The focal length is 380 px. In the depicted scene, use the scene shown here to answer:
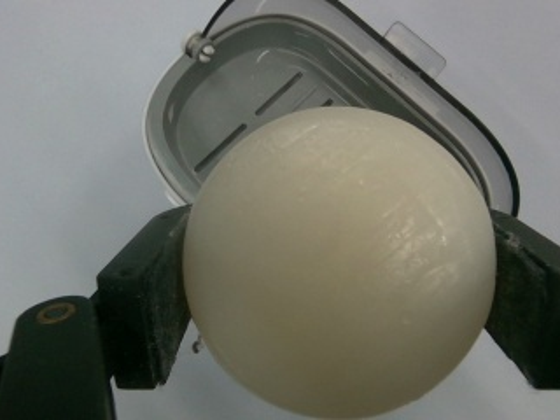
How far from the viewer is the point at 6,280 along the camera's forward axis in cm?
19.3

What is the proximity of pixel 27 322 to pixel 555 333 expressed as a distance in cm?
9.0

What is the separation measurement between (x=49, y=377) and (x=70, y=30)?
0.201 m

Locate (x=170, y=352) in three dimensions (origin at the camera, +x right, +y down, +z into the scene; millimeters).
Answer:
(-22, 29, 78)

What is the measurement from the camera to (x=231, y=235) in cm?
7.7

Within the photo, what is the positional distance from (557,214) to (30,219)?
9.81 inches

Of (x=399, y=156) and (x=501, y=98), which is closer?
(x=399, y=156)

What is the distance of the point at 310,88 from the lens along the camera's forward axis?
149mm

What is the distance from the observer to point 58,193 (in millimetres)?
193

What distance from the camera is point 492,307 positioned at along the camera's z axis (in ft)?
0.271

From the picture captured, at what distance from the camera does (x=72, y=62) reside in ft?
0.648

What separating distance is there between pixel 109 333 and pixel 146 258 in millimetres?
14

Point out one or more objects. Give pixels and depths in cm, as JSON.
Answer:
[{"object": "cream ball", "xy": [340, 261], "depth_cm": 7.1}]

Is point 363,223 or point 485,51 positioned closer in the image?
point 363,223

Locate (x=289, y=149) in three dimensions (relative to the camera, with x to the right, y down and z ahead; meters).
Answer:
(0.002, -0.012, 0.075)

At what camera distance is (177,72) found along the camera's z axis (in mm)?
137

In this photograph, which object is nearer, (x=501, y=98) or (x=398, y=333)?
(x=398, y=333)

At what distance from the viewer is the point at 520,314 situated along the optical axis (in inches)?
2.89
